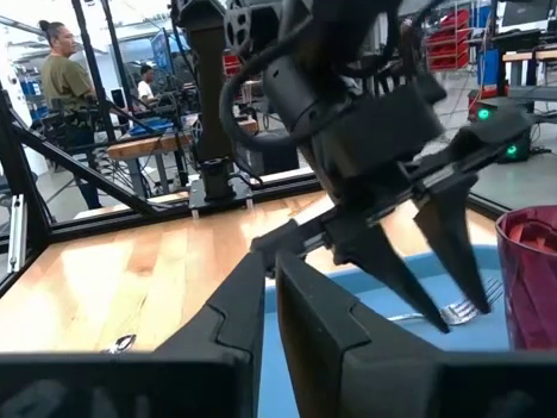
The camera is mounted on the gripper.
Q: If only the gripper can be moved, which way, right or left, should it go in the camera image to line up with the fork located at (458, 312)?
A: right
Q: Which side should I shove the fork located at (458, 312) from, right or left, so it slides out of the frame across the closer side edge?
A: left
